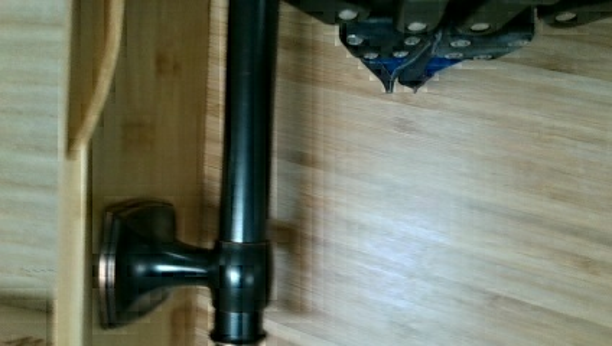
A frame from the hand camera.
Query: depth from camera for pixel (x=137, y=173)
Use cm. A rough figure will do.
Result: approximately 20 centimetres
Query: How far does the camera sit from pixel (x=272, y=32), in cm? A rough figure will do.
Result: approximately 19 centimetres
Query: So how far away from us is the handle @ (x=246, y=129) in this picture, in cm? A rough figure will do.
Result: approximately 19 centimetres
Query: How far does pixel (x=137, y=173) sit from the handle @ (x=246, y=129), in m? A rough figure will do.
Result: approximately 0.06 metres
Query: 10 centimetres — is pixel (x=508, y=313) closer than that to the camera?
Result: no
